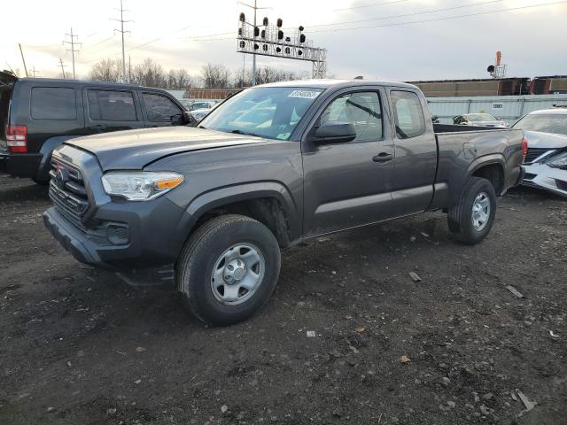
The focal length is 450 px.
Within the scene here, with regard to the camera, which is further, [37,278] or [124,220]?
[37,278]

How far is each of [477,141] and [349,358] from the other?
3530 mm

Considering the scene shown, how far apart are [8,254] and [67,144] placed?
6.58 ft

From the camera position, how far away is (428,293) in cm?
428

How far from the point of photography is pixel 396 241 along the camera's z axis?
577 cm

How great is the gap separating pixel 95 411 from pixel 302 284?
7.32 feet

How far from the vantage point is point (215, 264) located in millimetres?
3285

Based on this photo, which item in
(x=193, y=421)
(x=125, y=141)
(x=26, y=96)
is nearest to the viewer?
(x=193, y=421)

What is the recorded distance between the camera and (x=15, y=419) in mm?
2490

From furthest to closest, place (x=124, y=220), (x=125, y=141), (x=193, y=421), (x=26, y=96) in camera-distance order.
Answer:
(x=26, y=96) → (x=125, y=141) → (x=124, y=220) → (x=193, y=421)

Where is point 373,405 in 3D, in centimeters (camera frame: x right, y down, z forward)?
(54, 116, 268)

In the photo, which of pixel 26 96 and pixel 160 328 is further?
pixel 26 96

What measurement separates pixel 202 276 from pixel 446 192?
3.23 meters

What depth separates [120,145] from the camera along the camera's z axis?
334cm

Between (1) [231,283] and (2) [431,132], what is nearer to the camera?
(1) [231,283]

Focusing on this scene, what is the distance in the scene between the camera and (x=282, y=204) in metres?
3.66

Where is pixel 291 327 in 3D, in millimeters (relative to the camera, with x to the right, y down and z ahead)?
(67, 913, 3545)

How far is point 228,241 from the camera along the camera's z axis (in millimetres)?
3285

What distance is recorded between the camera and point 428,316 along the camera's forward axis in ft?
12.5

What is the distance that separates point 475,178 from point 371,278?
2054mm

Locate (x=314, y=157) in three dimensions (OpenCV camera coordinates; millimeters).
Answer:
(263, -476, 3828)

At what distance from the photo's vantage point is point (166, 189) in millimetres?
3049

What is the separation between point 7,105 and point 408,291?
687cm
